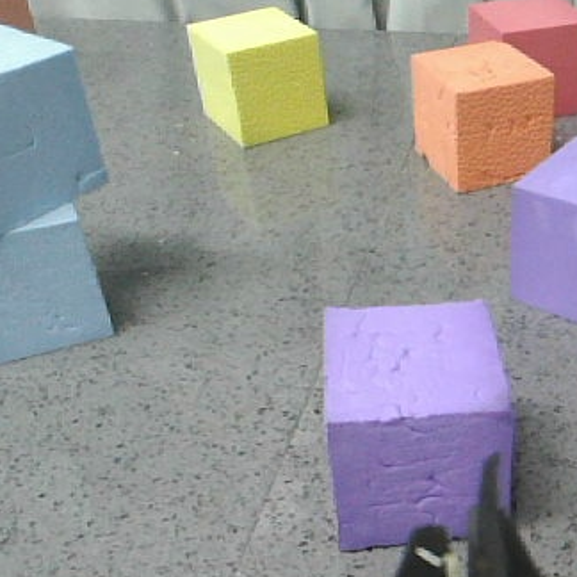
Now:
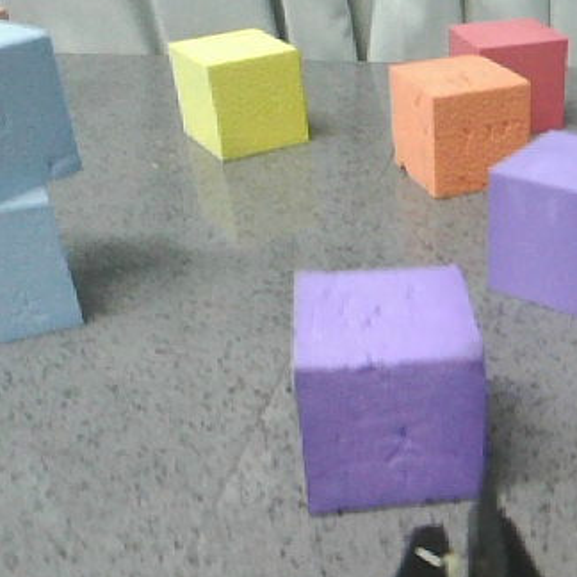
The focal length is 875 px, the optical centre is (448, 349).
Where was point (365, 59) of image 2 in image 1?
[385, 28]
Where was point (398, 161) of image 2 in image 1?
[419, 150]
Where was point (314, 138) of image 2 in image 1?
[334, 121]
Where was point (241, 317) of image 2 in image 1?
[267, 329]
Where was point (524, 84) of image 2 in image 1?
[548, 77]
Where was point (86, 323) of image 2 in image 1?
[116, 333]
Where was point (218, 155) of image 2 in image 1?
[238, 141]
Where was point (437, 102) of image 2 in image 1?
[460, 97]
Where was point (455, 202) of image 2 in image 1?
[477, 197]
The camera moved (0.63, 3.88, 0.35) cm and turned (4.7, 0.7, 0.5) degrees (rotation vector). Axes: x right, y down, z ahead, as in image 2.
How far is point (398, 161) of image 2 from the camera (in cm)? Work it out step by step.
In image 1: (419, 150)
Lens distortion: small
Corrected for the turn = (419, 150) rotated by (-4.7, -0.7, -0.5) degrees = (407, 224)
Parallax in y = 224 − 161 = 63 px
Pixels from centre = 224 − 349 = -125 px
Depth = (focal length × move down − pixels from centre × move ahead) ÷ parallax = (875 × 3.88 − (-125) × 0.35) ÷ 63 = (3395 − (-43.75)) ÷ 63 = 3438.75 ÷ 63 = 54.6 cm
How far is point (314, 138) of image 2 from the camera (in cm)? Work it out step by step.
In image 1: (334, 121)
Lens distortion: small
Corrected for the turn = (334, 121) rotated by (-4.7, -0.7, -0.5) degrees = (324, 197)
Parallax in y = 197 − 138 = 59 px
Pixels from centre = 197 − 349 = -152 px
Depth = (focal length × move down − pixels from centre × move ahead) ÷ parallax = (875 × 3.88 − (-152) × 0.35) ÷ 59 = (3395 − (-53.2)) ÷ 59 = 3448.2 ÷ 59 = 58.4 cm
